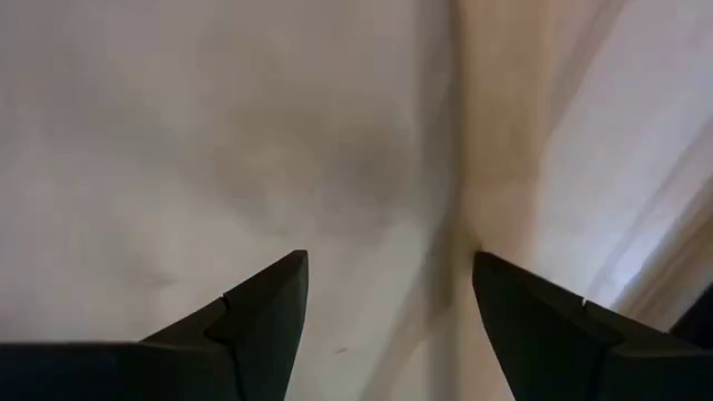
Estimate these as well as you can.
The distance from the camera to the spot at pixel (117, 35) is 10.1 centimetres.
Along the camera's viewing axis, the spot at pixel (681, 35) is 10.0 centimetres out.
The range from the camera to the spot at pixel (49, 106) is 10.9 centimetres.
Looking through the camera, the spot at pixel (331, 133) is about 10.9 centimetres away.
The range from the camera to the spot at pixel (291, 218) is 12.2 centimetres.
The distance between the camera and the spot at pixel (148, 181) comes out to 12.0 centimetres.
Going straight from the spot at pixel (50, 43) to the spot at pixel (117, 35) covers 2.0 centimetres.
